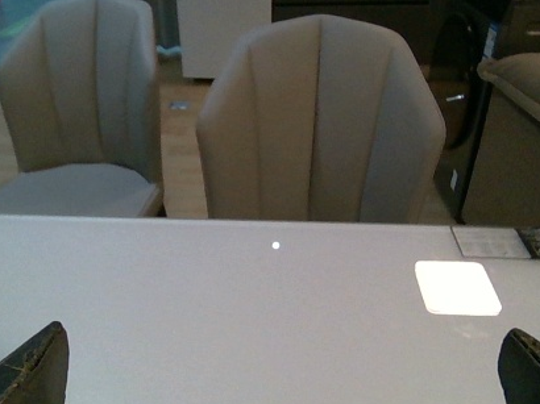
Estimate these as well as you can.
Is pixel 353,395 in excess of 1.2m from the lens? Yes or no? no
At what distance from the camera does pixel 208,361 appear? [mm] Looks like 556mm.
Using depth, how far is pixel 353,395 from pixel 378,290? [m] The distance is about 0.176m.
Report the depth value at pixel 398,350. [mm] 580mm from the camera.
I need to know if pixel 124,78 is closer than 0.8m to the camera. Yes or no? no
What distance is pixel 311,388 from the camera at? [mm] Depth: 529mm.
